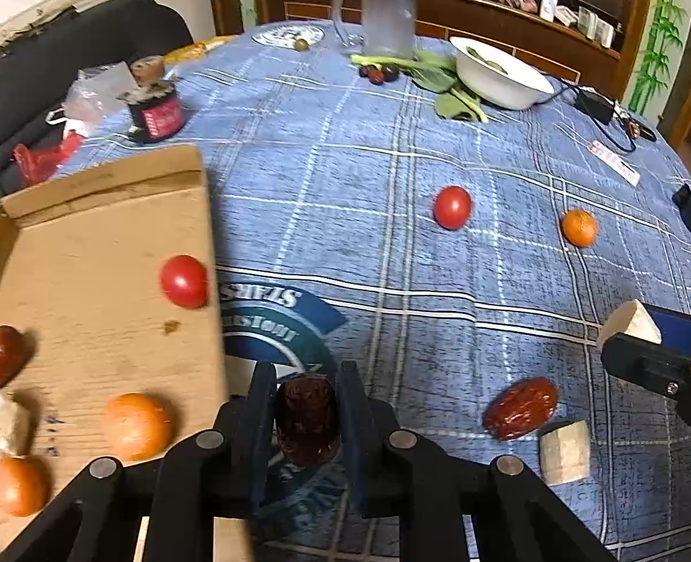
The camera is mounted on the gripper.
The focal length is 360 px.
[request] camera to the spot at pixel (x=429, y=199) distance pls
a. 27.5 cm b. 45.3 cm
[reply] a. 27.5 cm
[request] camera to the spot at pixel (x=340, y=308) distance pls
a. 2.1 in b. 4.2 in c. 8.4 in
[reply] c. 8.4 in
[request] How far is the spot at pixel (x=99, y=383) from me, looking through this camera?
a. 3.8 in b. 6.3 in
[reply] b. 6.3 in
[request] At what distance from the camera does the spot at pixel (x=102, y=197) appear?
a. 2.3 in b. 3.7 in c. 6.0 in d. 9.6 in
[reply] d. 9.6 in
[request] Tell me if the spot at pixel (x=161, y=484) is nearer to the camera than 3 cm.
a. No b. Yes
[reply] a. No
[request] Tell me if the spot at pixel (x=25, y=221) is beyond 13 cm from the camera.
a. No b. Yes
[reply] b. Yes
